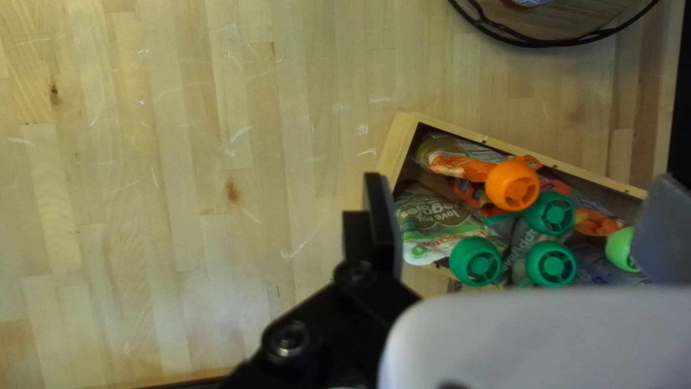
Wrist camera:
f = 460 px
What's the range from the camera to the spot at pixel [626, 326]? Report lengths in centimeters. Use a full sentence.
Relative to the camera, the spot at pixel [626, 326] sits at a depth of 8.3 cm.
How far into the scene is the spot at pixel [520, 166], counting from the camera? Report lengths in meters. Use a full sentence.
From the lens, the spot at pixel [520, 166] is about 0.292 m away.
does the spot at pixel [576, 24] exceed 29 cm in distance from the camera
Yes.
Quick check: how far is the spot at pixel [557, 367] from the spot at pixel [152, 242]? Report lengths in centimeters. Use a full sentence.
The straight-line distance between the spot at pixel [557, 367] and the spot at pixel [152, 242] is 41.9 cm.
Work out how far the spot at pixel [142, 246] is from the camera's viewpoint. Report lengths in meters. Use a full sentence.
The distance from the camera to the spot at pixel [142, 246] is 0.431 m.
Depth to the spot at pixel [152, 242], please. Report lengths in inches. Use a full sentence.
The estimated depth of the spot at pixel [152, 242] from the camera is 17.0 in.
